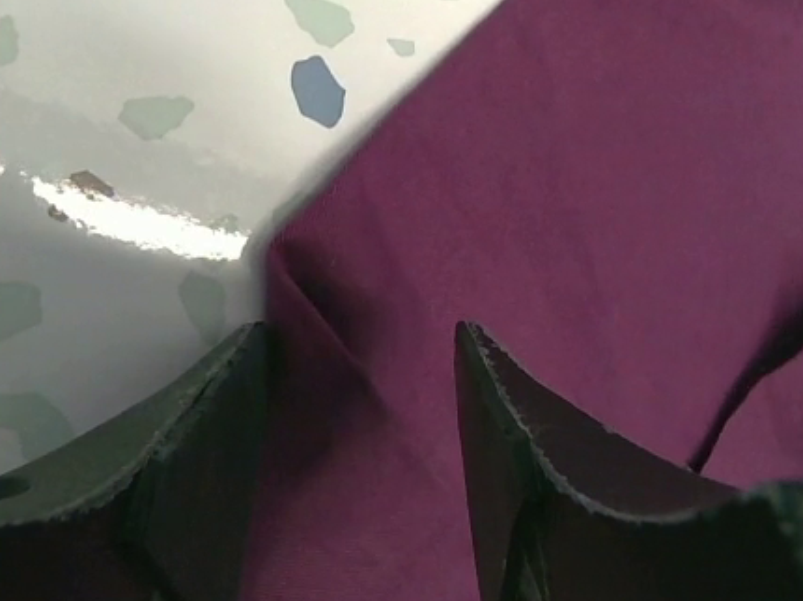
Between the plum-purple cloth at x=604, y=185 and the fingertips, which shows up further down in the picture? the fingertips
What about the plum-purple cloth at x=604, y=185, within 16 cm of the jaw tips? yes
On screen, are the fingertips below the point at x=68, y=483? no
